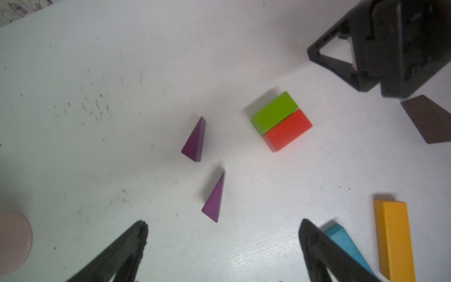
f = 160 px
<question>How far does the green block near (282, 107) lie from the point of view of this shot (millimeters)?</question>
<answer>Around 223 millimeters.</answer>
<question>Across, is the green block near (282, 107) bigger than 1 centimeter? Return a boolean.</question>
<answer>True</answer>
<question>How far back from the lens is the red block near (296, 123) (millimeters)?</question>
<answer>About 218 millimeters.</answer>
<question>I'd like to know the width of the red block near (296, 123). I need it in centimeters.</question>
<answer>Around 2.9 centimeters, I'd say.</answer>
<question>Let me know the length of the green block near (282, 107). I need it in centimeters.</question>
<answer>6.4 centimeters.</answer>
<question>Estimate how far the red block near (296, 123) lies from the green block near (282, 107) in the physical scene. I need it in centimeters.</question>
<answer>I'd say 2.9 centimeters.</answer>
